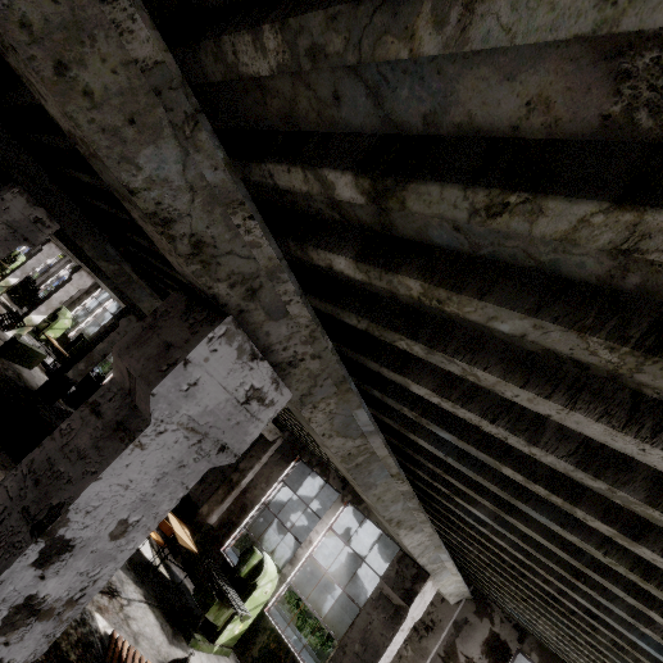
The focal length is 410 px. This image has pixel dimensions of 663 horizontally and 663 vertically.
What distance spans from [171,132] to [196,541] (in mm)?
12355

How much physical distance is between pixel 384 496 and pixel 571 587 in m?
1.73

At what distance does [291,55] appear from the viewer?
1.26 m

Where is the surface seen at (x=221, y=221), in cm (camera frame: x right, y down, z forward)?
(-53, -53, 189)

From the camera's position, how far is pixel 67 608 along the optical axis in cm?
203

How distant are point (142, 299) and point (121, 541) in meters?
6.62

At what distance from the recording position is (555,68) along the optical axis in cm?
100

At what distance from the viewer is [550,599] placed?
4.83 meters

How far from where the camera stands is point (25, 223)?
5.98m

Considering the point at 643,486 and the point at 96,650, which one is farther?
the point at 96,650

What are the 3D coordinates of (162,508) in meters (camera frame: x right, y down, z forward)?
(-0.93, 0.95, 2.23)

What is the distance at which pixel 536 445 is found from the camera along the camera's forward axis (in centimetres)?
225

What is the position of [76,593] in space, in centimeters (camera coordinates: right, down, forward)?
(-128, 129, 203)

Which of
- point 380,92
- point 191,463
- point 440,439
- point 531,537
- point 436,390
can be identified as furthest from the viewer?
point 531,537

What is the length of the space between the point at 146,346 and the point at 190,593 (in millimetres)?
10650

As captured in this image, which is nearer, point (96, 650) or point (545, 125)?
point (545, 125)

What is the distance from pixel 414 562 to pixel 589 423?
5.73 m

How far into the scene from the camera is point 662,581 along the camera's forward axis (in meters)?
2.61

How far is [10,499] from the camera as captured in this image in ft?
6.48

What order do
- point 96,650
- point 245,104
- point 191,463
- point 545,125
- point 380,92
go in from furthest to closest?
point 96,650, point 191,463, point 245,104, point 380,92, point 545,125

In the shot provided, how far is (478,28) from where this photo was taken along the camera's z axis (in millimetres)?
881

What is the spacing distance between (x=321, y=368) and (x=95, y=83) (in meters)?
2.01

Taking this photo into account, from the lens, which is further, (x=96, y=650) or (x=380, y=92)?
(x=96, y=650)
